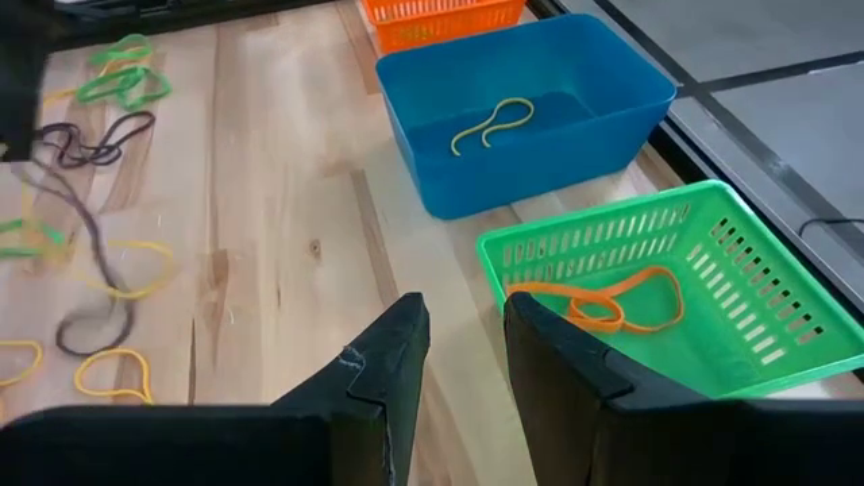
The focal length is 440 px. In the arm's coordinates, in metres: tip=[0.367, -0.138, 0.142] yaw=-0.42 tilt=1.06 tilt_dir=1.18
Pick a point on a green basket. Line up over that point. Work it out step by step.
Green basket: at (675, 292)
Going straight down, the gripper lands at: (466, 461)
Gap right in the picture ≈ 0.131 m
Gap up in the picture ≈ 0.089 m
Picture right, in the arm's axes = (cos(yaw), sin(yaw)) = (cos(-0.42), sin(-0.42)) = (0.913, -0.408)
Picture up, in the arm's axes = (-sin(yaw), cos(yaw)) = (0.408, 0.913)
Move = gap right · picture right + gap up · picture up = 0.131 · (0.913, -0.408) + 0.089 · (0.408, 0.913) = (0.156, 0.028) m
Goal = tip + move = (0.367, -0.138) + (0.156, 0.028) = (0.523, -0.110) m
Length of the move = √(0.156² + 0.028²) = 0.158 m
Lined up before the move (within 0.02 m)? 0.158 ≥ 0.02, so no
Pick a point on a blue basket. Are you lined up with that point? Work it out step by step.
Blue basket: at (525, 110)
Going straight down, the gripper lands at: (466, 461)
Gap right in the picture ≈ 0.066 m
Gap up in the picture ≈ 0.278 m
Picture right, in the arm's axes = (cos(yaw), sin(yaw)) = (cos(-0.42), sin(-0.42)) = (0.913, -0.408)
Picture up, in the arm's axes = (-sin(yaw), cos(yaw)) = (0.408, 0.913)
Move = gap right · picture right + gap up · picture up = 0.066 · (0.913, -0.408) + 0.278 · (0.408, 0.913) = (0.174, 0.227) m
Goal = tip + move = (0.367, -0.138) + (0.174, 0.227) = (0.541, 0.089) m
Length of the move = √(0.174² + 0.227²) = 0.286 m
Lined up (within 0.02 m)? 0.286 ≥ 0.02, so no
